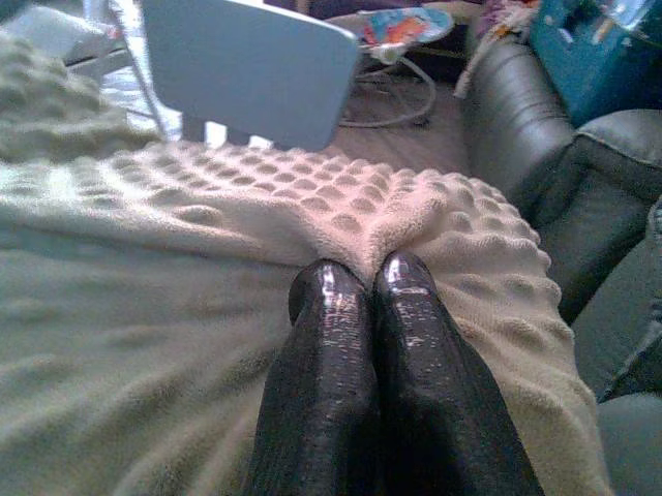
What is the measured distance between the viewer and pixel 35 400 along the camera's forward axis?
3.13 inches

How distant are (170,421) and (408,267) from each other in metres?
0.056

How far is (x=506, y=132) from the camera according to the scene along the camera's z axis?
0.993 m

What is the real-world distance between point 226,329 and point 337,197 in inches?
2.42

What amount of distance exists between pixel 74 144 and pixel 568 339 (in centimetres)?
20.6

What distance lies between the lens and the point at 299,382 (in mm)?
61

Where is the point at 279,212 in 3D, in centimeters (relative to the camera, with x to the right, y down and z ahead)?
(-1.4, -0.8, 11.1)

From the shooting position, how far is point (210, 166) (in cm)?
17.9

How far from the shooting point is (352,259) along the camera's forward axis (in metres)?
0.093

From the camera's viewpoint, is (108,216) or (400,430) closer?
(400,430)

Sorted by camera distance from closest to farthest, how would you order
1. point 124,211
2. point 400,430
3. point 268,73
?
point 400,430
point 124,211
point 268,73

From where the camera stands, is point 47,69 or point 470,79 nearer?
point 47,69

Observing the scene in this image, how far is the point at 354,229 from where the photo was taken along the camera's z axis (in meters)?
0.109

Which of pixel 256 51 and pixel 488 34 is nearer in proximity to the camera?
pixel 256 51

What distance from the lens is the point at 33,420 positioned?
2.99 inches

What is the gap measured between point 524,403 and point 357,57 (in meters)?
0.567

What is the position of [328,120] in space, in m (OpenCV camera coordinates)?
(-0.005, -0.186, 0.629)

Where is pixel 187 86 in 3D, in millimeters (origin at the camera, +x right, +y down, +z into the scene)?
(-228, -250, 661)

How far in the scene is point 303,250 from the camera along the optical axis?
109 mm

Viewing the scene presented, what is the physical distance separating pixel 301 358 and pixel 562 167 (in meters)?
0.845

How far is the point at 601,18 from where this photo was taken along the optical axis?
2.653ft

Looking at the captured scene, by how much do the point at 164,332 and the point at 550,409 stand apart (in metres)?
0.088

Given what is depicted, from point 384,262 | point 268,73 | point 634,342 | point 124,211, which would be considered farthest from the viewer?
point 268,73
